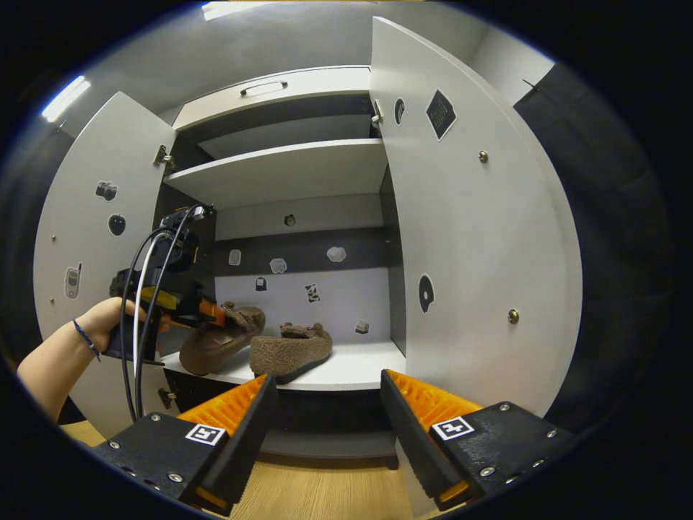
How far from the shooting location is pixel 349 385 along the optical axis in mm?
311

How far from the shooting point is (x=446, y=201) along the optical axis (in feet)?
0.574

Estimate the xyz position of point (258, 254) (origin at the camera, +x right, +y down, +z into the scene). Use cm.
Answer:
(-24.7, -1.8, 61.8)

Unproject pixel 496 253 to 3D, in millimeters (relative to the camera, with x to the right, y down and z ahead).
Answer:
(88, -5, 114)

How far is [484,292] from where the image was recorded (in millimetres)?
128

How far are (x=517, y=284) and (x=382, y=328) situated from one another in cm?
53.0

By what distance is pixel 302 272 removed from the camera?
610mm

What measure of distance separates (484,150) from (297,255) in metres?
0.559

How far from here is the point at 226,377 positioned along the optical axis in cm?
31.4

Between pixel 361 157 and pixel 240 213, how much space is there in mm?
413

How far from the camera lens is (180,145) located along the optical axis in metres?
0.402

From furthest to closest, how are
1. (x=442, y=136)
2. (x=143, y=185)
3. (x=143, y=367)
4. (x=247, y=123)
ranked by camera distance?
(x=247, y=123) > (x=143, y=185) > (x=143, y=367) > (x=442, y=136)

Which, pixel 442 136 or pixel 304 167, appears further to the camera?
pixel 304 167

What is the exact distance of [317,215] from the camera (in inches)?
24.76

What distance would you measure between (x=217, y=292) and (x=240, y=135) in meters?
0.520

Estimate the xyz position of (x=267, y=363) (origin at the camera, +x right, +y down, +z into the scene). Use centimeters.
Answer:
(-11.6, 17.8, 30.2)

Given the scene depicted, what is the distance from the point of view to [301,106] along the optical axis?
0.416 meters

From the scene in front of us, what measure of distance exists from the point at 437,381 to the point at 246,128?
687 mm

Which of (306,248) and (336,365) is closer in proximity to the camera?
(336,365)

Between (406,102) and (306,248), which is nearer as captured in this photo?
(406,102)

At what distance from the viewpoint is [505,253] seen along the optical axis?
4.12 inches

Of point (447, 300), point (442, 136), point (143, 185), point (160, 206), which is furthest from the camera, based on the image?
point (160, 206)

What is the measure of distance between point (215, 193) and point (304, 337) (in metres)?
0.466
